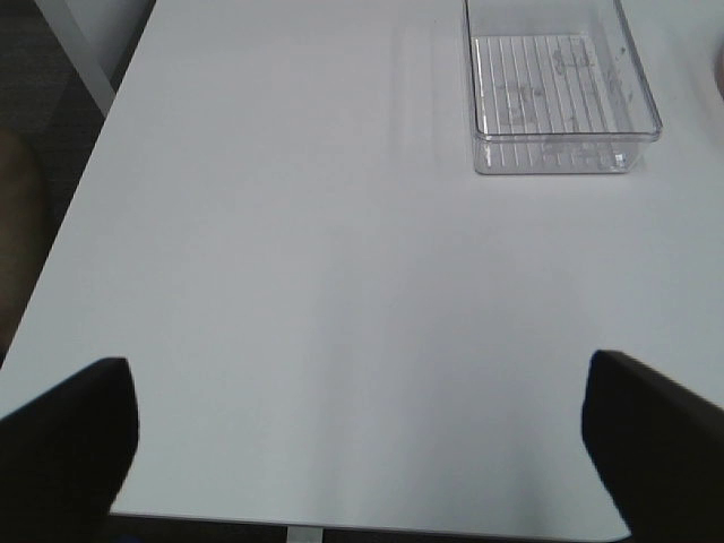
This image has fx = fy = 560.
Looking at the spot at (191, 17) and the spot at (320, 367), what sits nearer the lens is the spot at (320, 367).
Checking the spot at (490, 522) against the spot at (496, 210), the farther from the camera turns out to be the spot at (496, 210).
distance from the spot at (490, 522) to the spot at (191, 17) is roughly 53 centimetres
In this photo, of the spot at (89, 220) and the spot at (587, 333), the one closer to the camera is the spot at (587, 333).
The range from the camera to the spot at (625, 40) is 45 centimetres.
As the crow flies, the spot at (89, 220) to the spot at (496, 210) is 32 centimetres.
